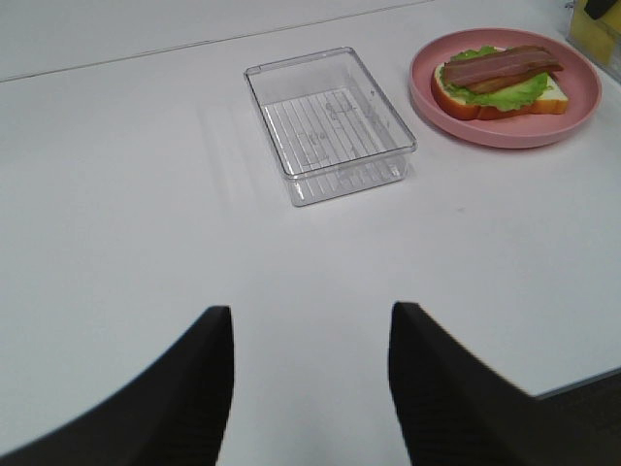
### Point [120, 428] or point [326, 183], farther from camera?
Point [326, 183].

### What's the range from the camera to point [159, 75]? No need to be exact.
0.64 m.

### Depth estimate for point [377, 302], please. No need to be exact.
0.40 m.

### Which has the larger depth value, point [244, 83] or point [567, 263]?
Point [244, 83].

